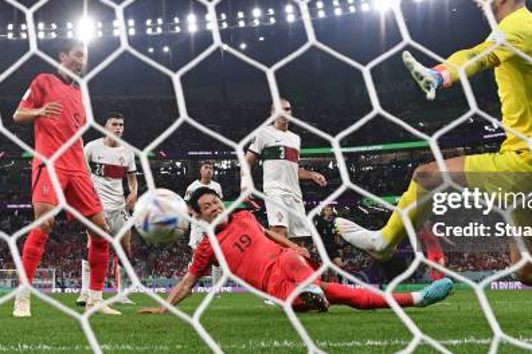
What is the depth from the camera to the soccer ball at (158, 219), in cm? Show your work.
Edges: (133, 216), (189, 216)
Actual size parallel to the image plane: about 21.8 cm
Size in the image = 189 - 133 = 56 px
Focal length: about 690 px
Distance = focal length * actual size / size in the image = 690 * 21.8 / 56 = 268.6 cm
